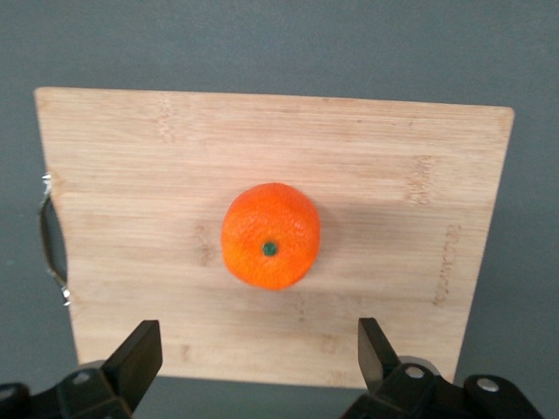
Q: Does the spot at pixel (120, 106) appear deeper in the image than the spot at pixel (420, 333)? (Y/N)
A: N
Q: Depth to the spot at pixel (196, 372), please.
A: 29.6 centimetres
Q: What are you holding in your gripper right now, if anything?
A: nothing
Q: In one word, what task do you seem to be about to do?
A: grasping
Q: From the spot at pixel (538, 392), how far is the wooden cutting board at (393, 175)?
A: 25.0 centimetres
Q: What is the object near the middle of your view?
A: an orange fruit
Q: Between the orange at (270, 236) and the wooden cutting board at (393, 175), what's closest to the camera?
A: the orange
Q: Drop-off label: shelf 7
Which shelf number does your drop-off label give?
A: shelf 7
